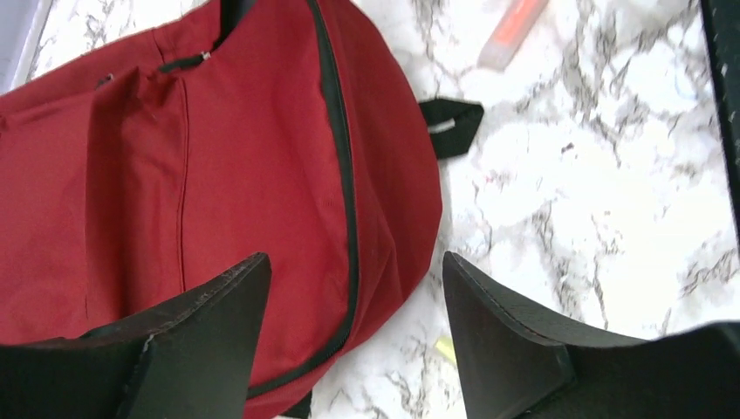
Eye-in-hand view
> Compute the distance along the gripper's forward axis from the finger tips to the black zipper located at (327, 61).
About 9.0 cm
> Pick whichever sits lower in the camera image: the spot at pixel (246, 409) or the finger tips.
The spot at pixel (246, 409)
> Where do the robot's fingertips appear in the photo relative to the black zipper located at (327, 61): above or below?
Below
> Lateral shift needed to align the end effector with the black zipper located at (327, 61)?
Left 1.4 cm
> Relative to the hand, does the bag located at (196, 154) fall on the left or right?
Left
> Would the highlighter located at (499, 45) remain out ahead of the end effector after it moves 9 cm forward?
Yes
